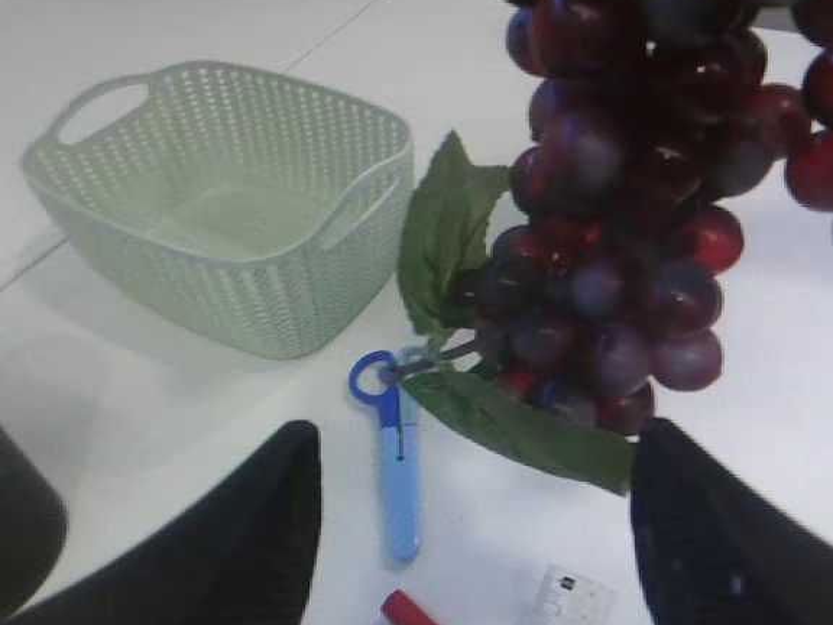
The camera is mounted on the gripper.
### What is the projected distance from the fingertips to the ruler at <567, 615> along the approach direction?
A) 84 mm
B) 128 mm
B

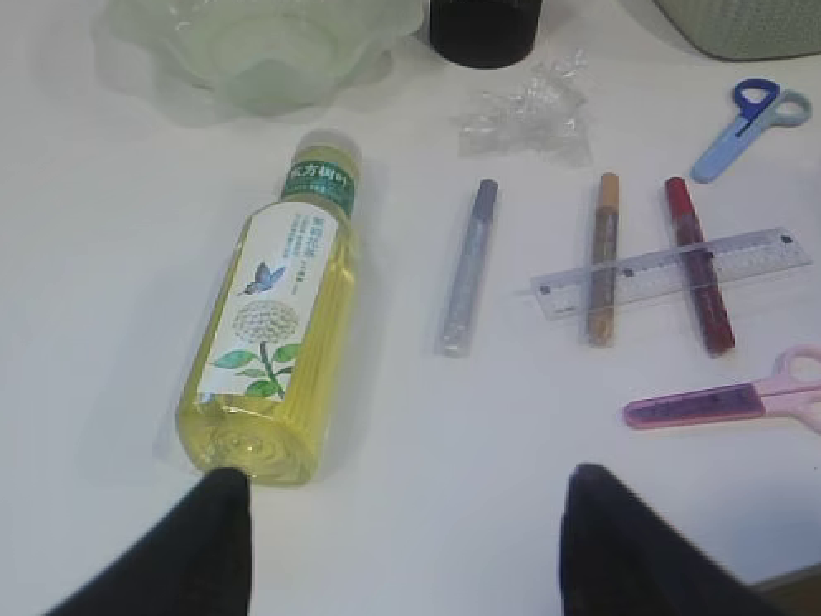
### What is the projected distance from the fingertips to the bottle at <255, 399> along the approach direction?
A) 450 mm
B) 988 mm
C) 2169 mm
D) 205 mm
D

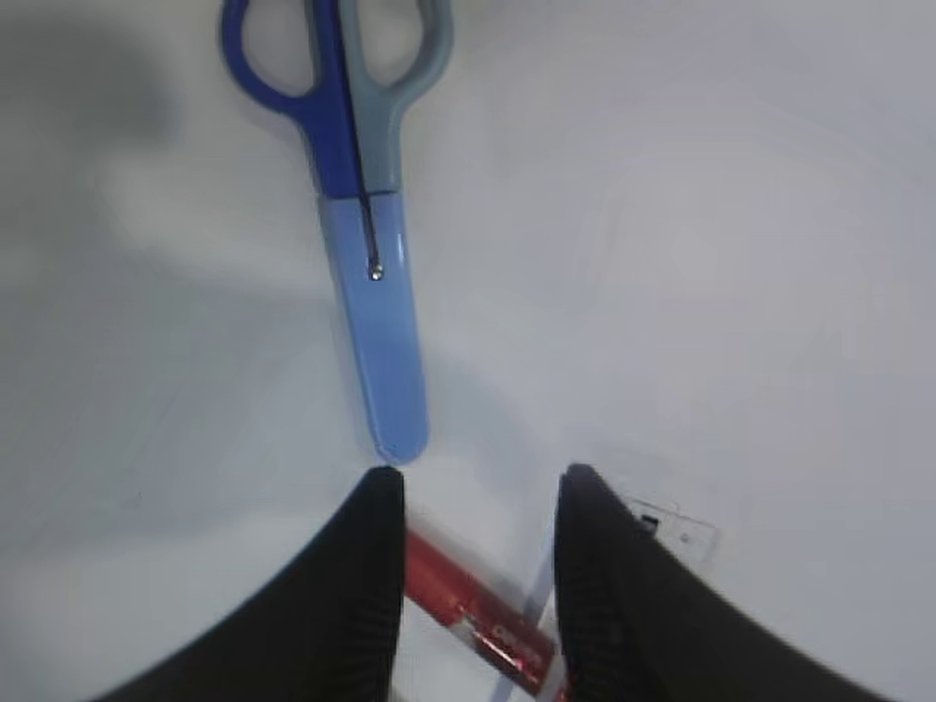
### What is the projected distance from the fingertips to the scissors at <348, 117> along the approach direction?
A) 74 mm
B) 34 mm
A

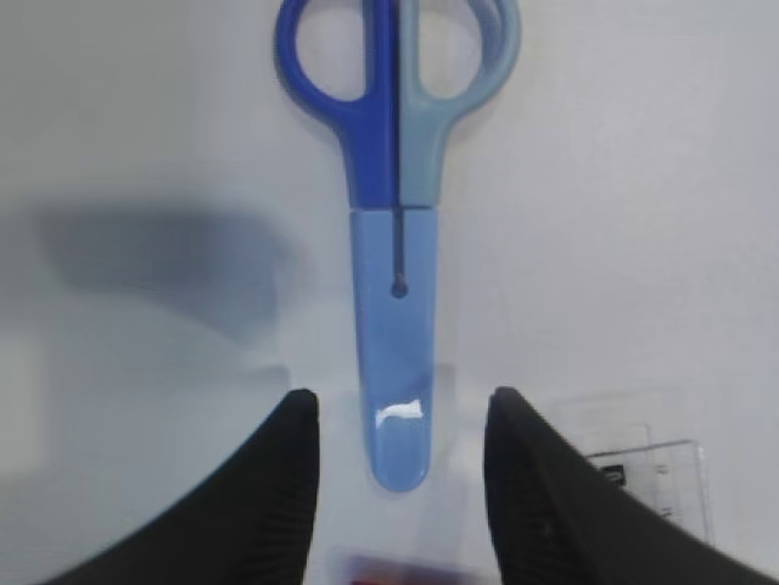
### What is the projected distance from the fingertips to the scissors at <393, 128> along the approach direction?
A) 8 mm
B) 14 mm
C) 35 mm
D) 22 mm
C

